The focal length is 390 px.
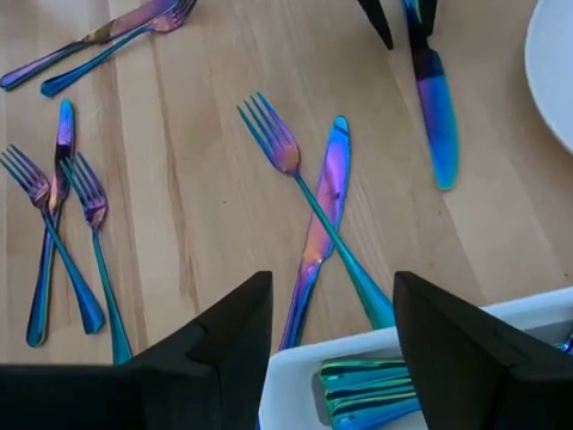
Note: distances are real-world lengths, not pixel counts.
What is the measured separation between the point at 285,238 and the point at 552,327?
171 millimetres

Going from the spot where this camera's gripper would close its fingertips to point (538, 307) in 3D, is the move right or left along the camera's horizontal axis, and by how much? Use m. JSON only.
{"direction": "right", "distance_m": 0.112}

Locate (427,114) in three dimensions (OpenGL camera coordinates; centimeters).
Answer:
(9.8, 7.0, -26.3)

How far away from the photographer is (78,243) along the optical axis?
0.341 metres

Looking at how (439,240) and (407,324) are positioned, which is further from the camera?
(439,240)

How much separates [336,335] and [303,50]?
222mm

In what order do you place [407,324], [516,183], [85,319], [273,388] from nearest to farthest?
[407,324] → [273,388] → [516,183] → [85,319]

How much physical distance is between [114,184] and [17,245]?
0.115 m

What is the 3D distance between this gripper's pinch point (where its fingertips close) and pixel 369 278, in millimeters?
151

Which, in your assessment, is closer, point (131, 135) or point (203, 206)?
point (203, 206)

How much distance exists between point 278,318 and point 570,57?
253mm

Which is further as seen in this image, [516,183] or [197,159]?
[197,159]

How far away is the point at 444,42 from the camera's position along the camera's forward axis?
0.275 metres

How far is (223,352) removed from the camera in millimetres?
61

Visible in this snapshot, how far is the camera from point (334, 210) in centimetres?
27.0

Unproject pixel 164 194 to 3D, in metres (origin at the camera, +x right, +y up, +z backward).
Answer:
(-0.101, 0.017, -0.323)

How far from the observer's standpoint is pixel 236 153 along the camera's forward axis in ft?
1.017

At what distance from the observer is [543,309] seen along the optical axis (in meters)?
0.192

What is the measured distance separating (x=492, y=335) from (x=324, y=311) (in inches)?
7.67

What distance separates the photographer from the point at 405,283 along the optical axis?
96 mm

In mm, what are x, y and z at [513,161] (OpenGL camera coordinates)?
(145, 34, -240)

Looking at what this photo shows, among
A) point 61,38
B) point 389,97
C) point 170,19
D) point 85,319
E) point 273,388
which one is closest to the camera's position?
point 273,388

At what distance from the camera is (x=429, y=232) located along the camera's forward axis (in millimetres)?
247

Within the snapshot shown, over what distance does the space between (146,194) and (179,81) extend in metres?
0.106

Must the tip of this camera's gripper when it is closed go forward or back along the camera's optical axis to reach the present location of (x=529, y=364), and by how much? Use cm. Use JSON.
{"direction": "back", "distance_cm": 5.1}

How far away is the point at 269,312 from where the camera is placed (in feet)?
0.304

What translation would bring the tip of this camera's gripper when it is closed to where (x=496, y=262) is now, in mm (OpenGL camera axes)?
(113, -9, -121)
